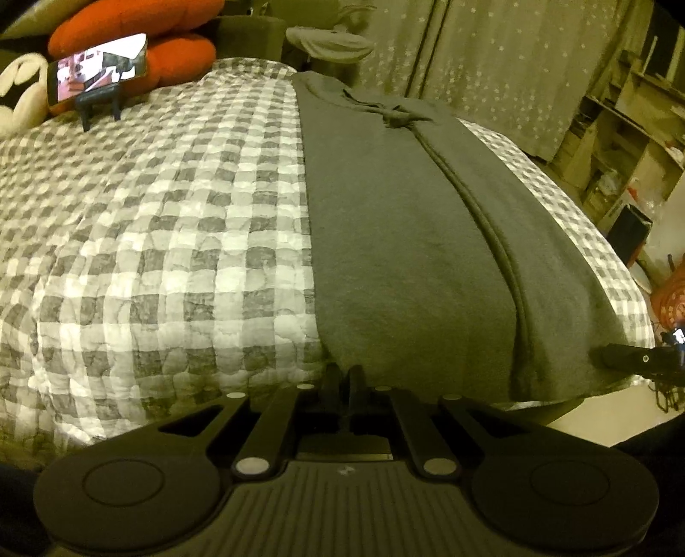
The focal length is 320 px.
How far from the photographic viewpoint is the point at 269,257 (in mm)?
182

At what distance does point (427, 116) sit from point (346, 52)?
114.0cm

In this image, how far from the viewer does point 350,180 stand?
24.6cm

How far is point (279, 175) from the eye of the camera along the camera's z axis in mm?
241

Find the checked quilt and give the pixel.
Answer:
(171, 223)

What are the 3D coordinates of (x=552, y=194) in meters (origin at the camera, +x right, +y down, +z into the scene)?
(0.296, -0.147, 0.370)

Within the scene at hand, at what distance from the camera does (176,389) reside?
0.16 metres

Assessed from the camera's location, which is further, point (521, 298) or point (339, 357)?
point (521, 298)

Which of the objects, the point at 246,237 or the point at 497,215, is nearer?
the point at 246,237

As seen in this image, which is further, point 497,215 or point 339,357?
point 497,215

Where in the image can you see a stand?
[100,97]

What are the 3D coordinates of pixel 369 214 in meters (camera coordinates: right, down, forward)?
(0.017, -0.060, 0.223)

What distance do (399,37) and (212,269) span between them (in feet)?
6.53

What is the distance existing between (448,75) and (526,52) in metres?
0.58

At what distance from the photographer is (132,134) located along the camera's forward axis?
0.934ft

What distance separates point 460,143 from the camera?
1.211 feet

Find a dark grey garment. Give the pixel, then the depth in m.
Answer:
(407, 239), 0.214 m

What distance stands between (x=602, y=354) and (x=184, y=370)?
289mm

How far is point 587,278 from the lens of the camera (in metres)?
0.23

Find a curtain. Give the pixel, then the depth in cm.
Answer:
[492, 64], 142.5 cm

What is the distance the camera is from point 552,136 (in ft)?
5.64
